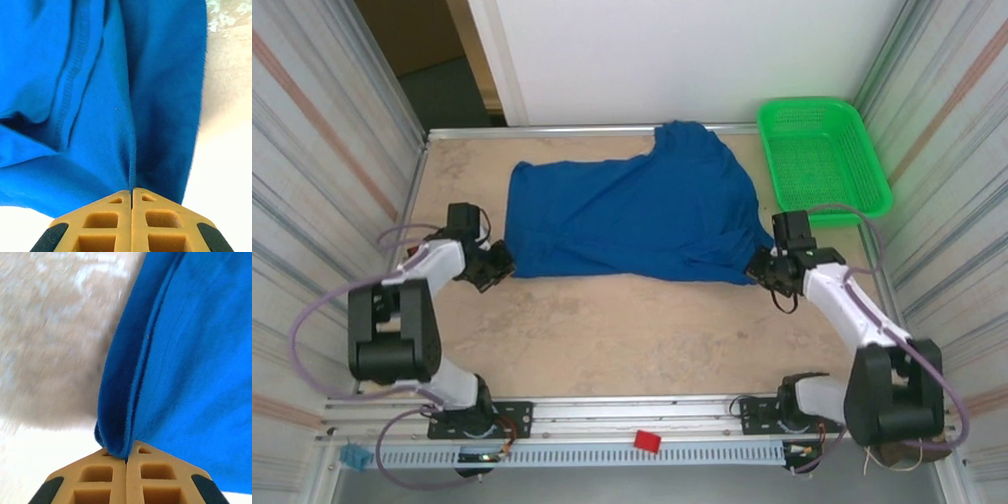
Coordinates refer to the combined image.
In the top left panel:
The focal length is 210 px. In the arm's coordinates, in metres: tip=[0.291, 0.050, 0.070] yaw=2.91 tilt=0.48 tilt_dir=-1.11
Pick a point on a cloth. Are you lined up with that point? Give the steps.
Cloth: pixel (96, 95)
Where the gripper would land: (155, 169)
Error right in the image ≈ -0.048 m
Error up in the image ≈ 0.050 m
Image right, in the arm's axes = (cos(yaw), sin(yaw)) = (cos(2.91), sin(2.91)) = (-0.973, 0.230)
Image up, in the arm's axes = (-sin(yaw), cos(yaw)) = (-0.230, -0.973)
Move = error right × image right + error up × image up = -0.048 × (-0.973, 0.230) + 0.050 × (-0.230, -0.973) = (0.035, -0.060) m
New position = tip + move = (0.291, 0.050) + (0.035, -0.060) = (0.326, -0.010) m
Distance to move = √(0.035² + (-0.060)²) = 0.069 m
Lined up (within 0.02 m)? 0.069 ≥ 0.02, so no
